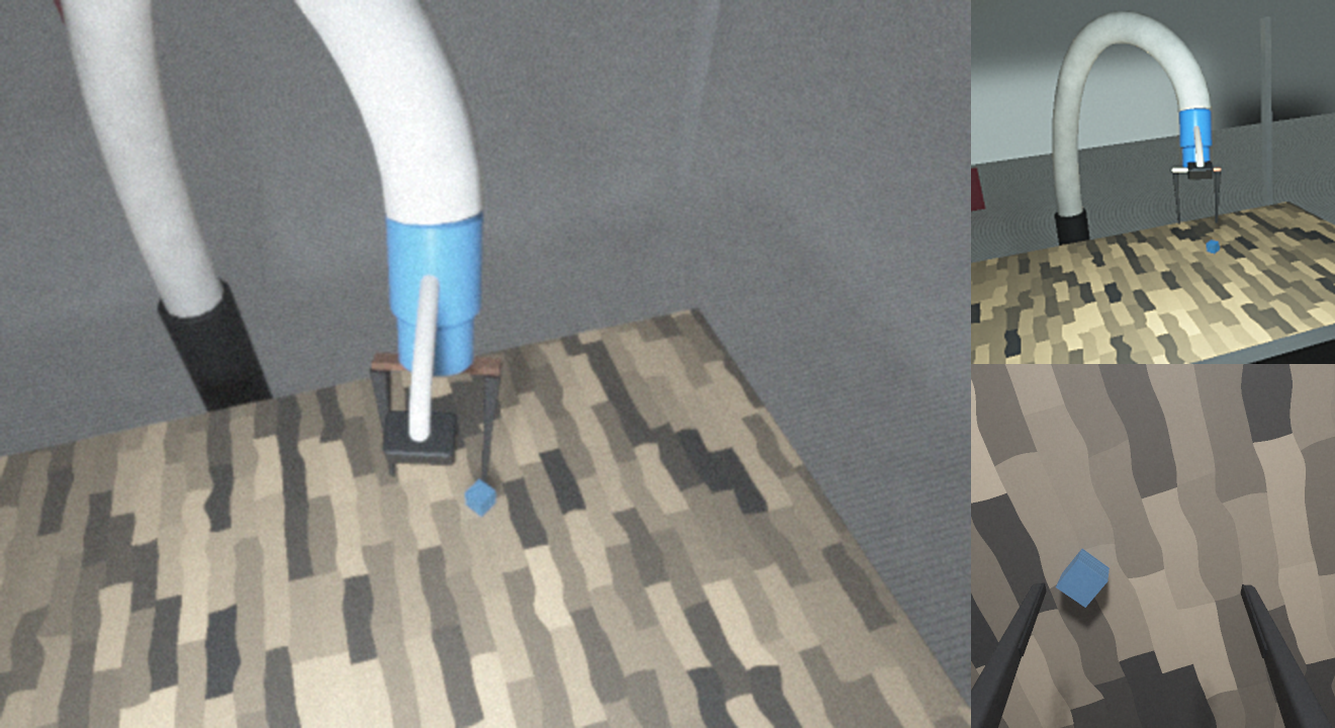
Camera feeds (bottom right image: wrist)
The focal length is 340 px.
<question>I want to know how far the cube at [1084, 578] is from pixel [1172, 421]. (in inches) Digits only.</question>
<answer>3.9</answer>
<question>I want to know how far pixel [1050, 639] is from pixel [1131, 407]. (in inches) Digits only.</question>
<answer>6.0</answer>
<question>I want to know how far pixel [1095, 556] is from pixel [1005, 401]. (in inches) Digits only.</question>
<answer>3.8</answer>
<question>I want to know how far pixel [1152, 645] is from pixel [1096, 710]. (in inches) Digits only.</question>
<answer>2.6</answer>
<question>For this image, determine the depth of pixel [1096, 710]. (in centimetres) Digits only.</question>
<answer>24.4</answer>
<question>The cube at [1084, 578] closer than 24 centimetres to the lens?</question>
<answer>yes</answer>
